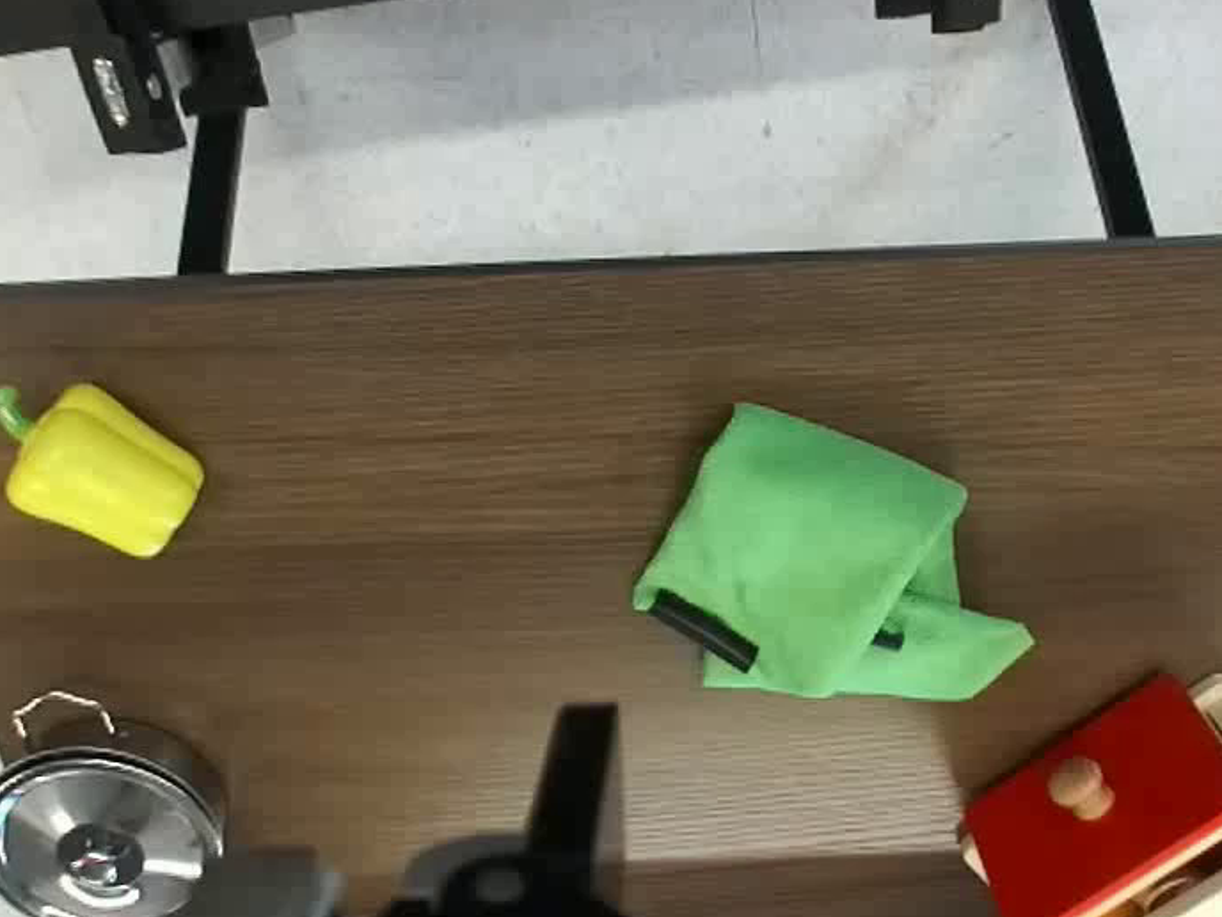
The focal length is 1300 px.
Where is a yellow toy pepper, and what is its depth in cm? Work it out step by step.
Position in the image: (109, 480)
Opposite edges: (64, 525), (114, 399)
Size in pixels = √((114 - 64)² + (525 - 399)²) = 136 px
True size ≈ 4.9 cm
Distance = focal length × true size / size in pixels = 1300 × 4.9 / 136 = 46.8 cm
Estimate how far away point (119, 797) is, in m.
0.555
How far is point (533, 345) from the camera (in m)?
0.494
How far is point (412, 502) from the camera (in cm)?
52.1
